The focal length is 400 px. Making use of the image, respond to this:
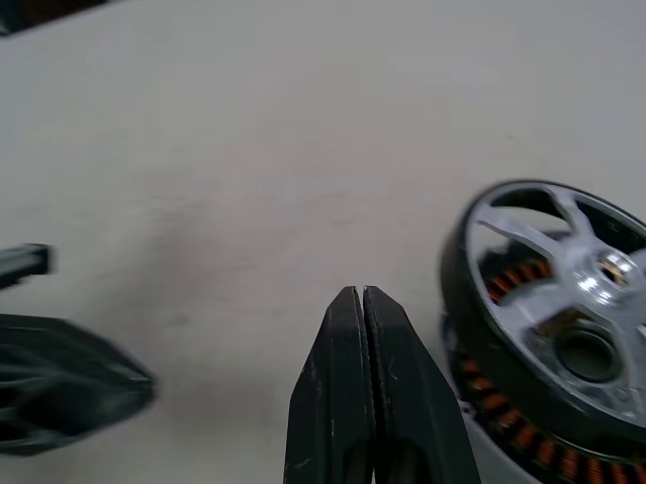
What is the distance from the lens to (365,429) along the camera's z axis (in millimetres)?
60

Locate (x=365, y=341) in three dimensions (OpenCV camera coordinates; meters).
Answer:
(0.008, 0.019, 0.075)

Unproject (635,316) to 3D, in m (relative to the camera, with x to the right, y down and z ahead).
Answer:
(0.086, 0.021, 0.110)

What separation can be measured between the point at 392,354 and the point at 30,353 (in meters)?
0.096

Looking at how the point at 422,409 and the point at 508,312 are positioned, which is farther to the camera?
the point at 508,312

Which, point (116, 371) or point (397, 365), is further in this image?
point (116, 371)

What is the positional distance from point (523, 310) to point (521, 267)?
0.057 ft

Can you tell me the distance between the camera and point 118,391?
9.4 centimetres

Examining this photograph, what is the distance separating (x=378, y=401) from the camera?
6.5 cm

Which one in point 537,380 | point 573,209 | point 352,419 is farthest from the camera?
point 573,209

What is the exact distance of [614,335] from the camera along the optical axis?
0.361 feet

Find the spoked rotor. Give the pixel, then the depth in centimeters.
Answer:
[566, 292], 11.6 centimeters

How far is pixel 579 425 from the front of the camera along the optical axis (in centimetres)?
9.6

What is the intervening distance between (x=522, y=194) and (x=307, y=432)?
101mm

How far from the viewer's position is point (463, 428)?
0.061 m

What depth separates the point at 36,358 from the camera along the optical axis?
4.02 inches

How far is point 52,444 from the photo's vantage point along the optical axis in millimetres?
101

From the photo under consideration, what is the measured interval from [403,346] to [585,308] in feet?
0.241
